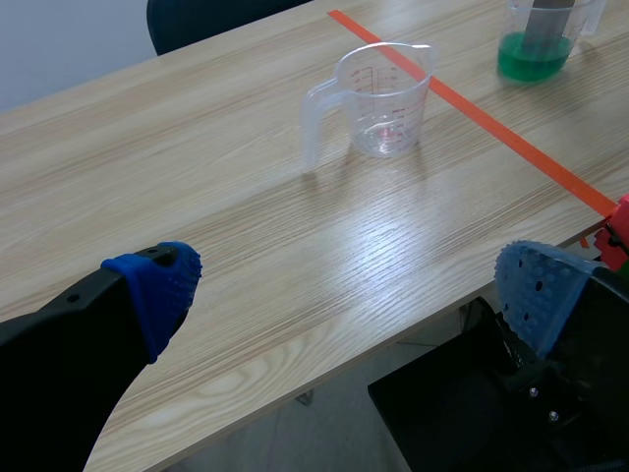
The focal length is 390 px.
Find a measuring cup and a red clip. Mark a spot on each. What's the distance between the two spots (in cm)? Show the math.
Measuring cup: at (380, 97), depth ≈ 33.9 cm
Red clip: at (612, 236), depth ≈ 31.6 cm
Offset in the image plane ≈ 22.5 cm
Depth offset = 33.9 − 31.6 = 2.3 cm
Straight-line distance = √(offset in the image plane² + depth offset²) = √(22.5² + 2.3²) = 22.6 cm
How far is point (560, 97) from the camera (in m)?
0.430
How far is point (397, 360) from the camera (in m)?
1.011
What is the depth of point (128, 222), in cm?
40.3
